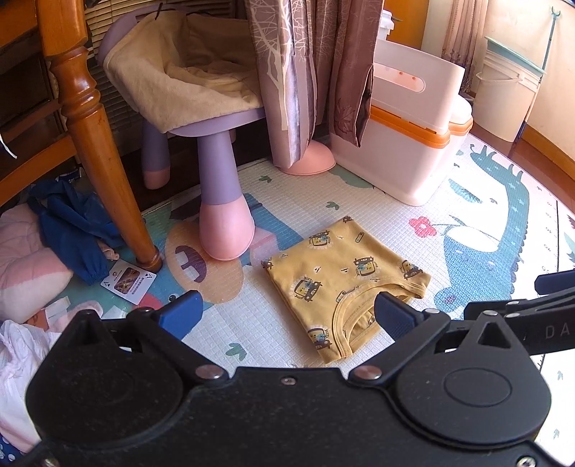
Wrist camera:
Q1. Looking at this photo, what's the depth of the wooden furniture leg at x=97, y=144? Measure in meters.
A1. 0.206 meters

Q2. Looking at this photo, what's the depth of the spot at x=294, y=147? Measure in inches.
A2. 15.0 inches

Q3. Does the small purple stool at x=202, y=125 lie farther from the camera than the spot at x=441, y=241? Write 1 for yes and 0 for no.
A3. 0

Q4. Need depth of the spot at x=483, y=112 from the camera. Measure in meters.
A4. 0.975 meters

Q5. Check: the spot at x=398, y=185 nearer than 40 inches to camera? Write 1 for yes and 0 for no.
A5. 1

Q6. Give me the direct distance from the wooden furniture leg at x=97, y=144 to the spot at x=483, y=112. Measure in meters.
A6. 1.479 meters

